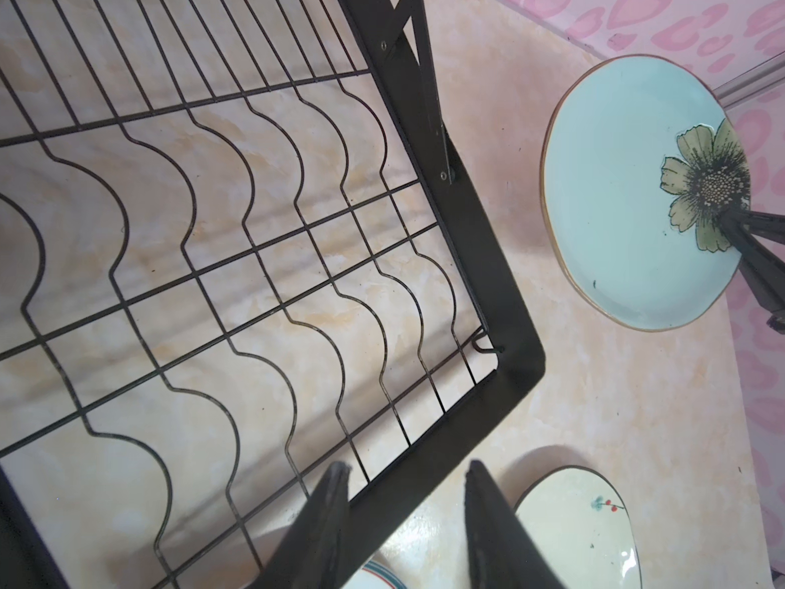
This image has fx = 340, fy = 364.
Q: Sideways distance, fingertips to the dish rack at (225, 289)? Roughly is fine. Don't use digits.
A: Eleven centimetres left
Q: How far away from the fingertips is the cream floral plate at (645, 162)? Roughly is fine. Don't use digits.
A: Twenty-nine centimetres
Q: Robot, how far forward along the approach axis is the dish rack from your fingertips? Roughly is fine. Don't use digits.
A: Twelve centimetres
